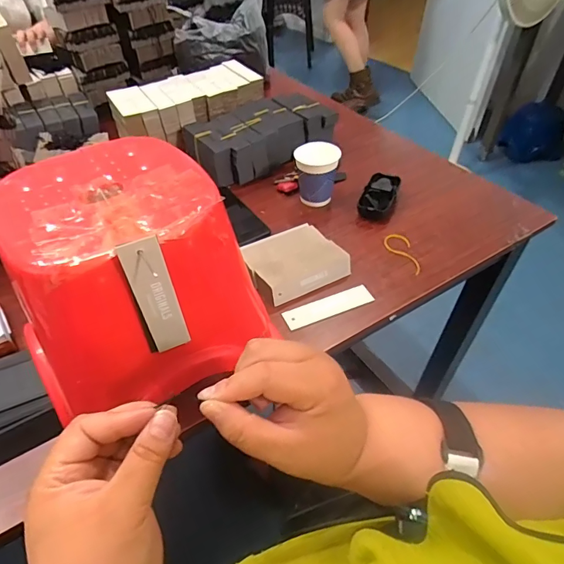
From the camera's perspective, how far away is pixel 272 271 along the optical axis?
597mm

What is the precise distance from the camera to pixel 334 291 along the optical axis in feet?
2.010

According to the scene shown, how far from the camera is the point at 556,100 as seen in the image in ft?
7.600

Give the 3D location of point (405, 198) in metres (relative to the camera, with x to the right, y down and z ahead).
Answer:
(0.212, -0.143, 0.753)

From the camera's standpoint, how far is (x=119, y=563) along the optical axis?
8.04 inches

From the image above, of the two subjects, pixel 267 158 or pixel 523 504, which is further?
pixel 267 158

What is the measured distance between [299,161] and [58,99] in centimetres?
59.9

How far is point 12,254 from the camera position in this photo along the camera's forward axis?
13.61 inches

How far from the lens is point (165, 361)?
16.29 inches

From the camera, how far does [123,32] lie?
3.006 ft

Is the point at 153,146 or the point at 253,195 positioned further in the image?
the point at 253,195

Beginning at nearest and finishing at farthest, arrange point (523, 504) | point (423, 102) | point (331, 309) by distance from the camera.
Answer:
1. point (523, 504)
2. point (331, 309)
3. point (423, 102)

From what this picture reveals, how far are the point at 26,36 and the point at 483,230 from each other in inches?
44.68

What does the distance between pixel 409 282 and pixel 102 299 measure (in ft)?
1.412

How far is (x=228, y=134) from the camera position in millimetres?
798

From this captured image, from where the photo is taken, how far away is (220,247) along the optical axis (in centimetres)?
40.0

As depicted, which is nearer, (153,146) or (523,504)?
(523,504)

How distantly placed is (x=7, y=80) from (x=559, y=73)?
94.99 inches

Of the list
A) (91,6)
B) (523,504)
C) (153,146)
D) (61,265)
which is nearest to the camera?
(523,504)

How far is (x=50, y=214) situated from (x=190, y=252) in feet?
0.430

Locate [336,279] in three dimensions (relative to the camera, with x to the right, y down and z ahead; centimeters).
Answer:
(7.9, -0.4, 62.9)

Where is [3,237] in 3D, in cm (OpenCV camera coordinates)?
(-23.5, -3.8, 35.5)

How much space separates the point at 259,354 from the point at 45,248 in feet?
0.678
